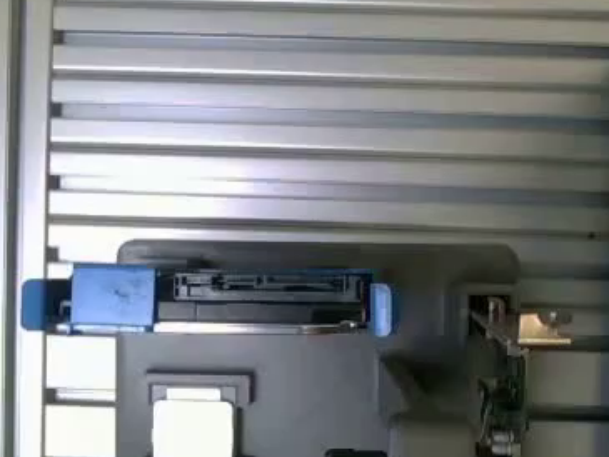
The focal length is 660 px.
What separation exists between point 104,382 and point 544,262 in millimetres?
253

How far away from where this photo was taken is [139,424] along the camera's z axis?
352mm

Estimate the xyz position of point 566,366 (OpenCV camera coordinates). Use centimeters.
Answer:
(14.5, 7.6, 35.7)

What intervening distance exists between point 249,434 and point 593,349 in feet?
0.641

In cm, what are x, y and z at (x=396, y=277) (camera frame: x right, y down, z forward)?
(4.9, 2.7, 35.3)

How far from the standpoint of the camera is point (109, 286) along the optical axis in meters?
0.203

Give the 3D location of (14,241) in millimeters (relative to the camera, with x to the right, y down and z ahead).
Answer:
(-164, 7, 371)

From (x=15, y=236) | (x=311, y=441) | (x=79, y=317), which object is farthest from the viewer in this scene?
(x=15, y=236)

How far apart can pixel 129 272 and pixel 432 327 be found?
0.197 metres

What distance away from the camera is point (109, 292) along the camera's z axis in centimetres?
20.2

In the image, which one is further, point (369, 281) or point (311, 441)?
point (311, 441)

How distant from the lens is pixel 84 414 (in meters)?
0.362

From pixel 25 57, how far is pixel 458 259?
0.865 feet

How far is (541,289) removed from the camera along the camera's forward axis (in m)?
0.359

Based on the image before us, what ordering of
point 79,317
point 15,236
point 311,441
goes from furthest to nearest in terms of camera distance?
point 15,236, point 311,441, point 79,317

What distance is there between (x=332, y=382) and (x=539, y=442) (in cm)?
12.1

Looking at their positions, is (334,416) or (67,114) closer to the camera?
(334,416)

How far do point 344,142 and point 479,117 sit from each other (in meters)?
0.075

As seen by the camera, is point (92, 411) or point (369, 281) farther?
point (92, 411)

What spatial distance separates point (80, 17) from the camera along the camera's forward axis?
1.225 feet

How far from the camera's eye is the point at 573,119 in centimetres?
36.2

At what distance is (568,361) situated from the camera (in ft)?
1.170

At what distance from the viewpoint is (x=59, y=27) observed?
37.3 centimetres
